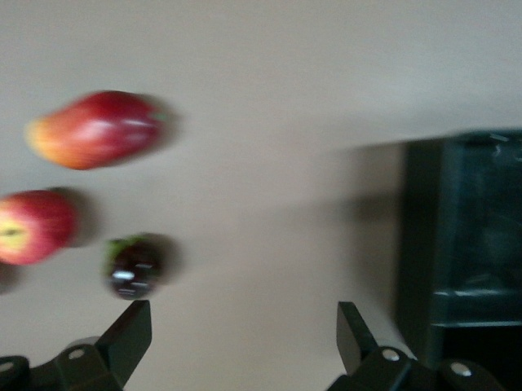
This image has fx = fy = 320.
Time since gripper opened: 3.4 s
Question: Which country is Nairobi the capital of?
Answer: Kenya

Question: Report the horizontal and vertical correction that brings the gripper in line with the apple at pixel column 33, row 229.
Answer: Just 0.202 meters left and 0.023 meters up.

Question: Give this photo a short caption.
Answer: Fruit on a pale surface

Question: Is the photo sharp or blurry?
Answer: Blurry

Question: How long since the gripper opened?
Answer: The gripper opened 3.4 s ago.

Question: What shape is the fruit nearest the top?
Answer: It is an elongated oval, narrower at one end.

